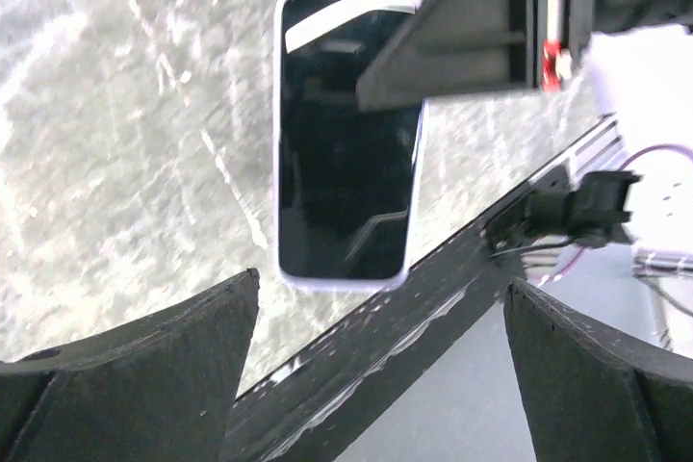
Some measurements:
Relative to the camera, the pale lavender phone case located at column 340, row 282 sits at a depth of 0.231 m.
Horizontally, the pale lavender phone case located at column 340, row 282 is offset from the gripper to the left.
